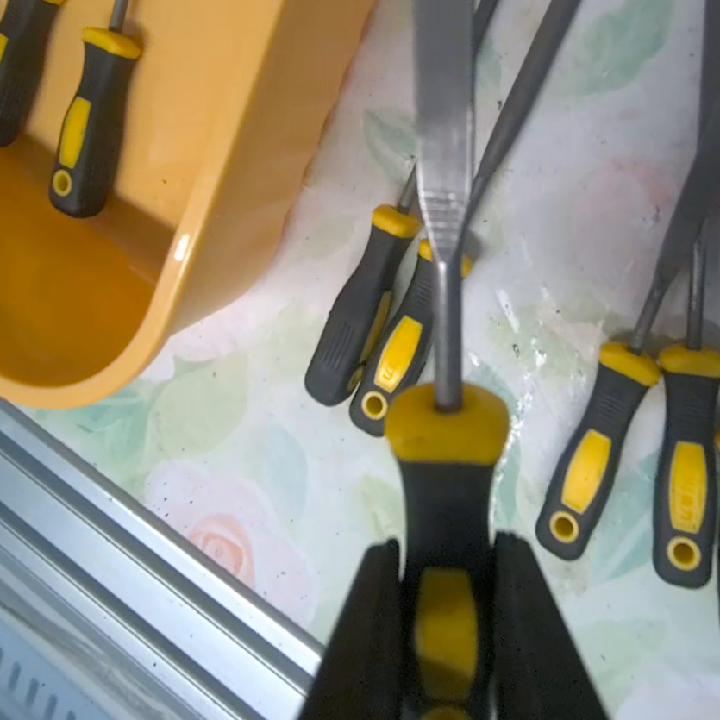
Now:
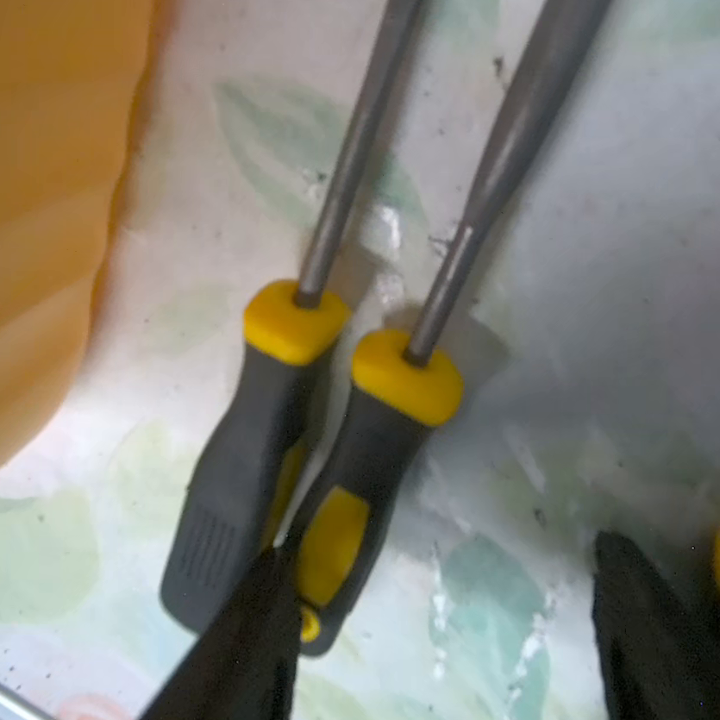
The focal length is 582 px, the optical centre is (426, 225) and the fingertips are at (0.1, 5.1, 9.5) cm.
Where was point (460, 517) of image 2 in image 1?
[472, 352]
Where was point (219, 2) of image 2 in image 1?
[371, 73]
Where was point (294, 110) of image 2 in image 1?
[402, 124]
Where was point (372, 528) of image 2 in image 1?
[423, 340]
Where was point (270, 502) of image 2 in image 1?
[371, 324]
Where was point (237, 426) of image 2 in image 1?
[362, 272]
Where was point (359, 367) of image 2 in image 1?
[422, 248]
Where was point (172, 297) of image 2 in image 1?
[323, 223]
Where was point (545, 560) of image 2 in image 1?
[518, 378]
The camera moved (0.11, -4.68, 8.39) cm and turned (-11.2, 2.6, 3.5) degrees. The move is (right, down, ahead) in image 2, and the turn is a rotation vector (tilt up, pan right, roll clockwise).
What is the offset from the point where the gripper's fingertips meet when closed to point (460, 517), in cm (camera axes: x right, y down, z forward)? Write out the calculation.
Match in image 1: (472, 352)
Lens distortion: small
With the camera's turn undone = (472, 352) rotated by (11.2, -2.6, -3.5) degrees = (449, 234)
Parallax in y = 234 − 517 = -283 px
Pixels from centre = 234 − 225 = 9 px
Depth = (focal length × move down − pixels from centre × move ahead) / parallax = (582 × (-4.68) − 9 × 8.39) / (-283) = (-2723.76 − 75.51) / (-283) = -2799.27 / (-283) = 9.9 cm
Right of the camera ≈ 0.6 cm
Down from the camera ≈ 4.6 cm
Offset = (right, down, depth) − fingertips = (0.6, 4.6, 9.9) − (0.1, 5.1, 9.5) = (0.5, -0.5, 0.4) cm
Between the fingers? maybe
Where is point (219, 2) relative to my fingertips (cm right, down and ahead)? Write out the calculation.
Match in image 1: (371, 73)
Lens distortion: small
With the camera's turn undone = (371, 73) rotated by (11.2, -2.6, -3.5) degrees = (325, -53)
Parallax in x = 325 − 219 = 106 px
Pixels from centre = 325 − 426 = -101 px
Depth = (focal length × move right − pixels from centre × move ahead) / parallax = (582 × 0.11 − (-101) × 8.39) / 106 = (64.02 − (-847.39)) / 106 = 911.41 / 106 = 8.6 cm
Right of the camera ≈ -3.1 cm
Down from the camera ≈ -3.1 cm
Offset = (right, down, depth) − fingertips = (-3.1, -3.1, 8.6) − (0.1, 5.1, 9.5) = (-3.2, -8.2, -0.9) cm
Between the fingers? no
